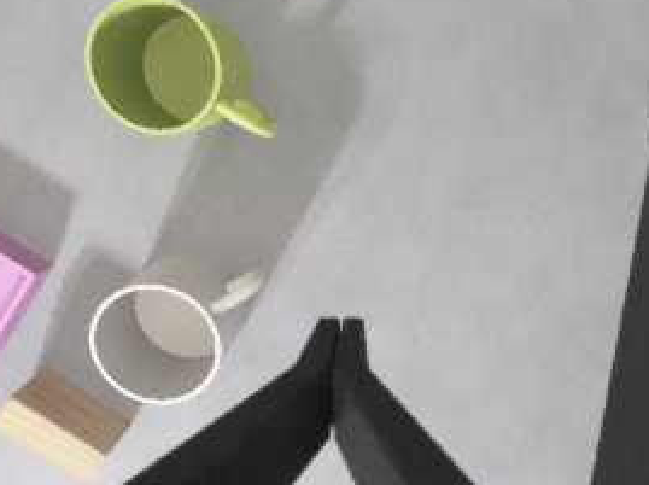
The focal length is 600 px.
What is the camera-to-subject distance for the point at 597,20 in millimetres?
428

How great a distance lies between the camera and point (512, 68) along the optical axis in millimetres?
442

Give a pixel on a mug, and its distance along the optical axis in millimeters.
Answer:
[170, 68], 464 millimeters

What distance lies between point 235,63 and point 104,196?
6.32 inches

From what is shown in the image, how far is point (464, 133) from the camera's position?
457 millimetres

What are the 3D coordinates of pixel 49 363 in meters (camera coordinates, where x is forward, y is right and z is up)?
(0.537, -0.229, -0.103)

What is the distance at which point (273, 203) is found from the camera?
0.48 meters

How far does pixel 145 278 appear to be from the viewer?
44.3 centimetres

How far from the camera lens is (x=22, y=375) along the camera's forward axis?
0.54 meters

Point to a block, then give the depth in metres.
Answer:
(61, 423), 0.494 metres

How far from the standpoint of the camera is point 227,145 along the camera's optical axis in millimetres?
477

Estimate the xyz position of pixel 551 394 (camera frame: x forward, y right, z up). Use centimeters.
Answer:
(50.1, 19.9, -13.2)

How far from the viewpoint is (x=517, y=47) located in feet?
1.44
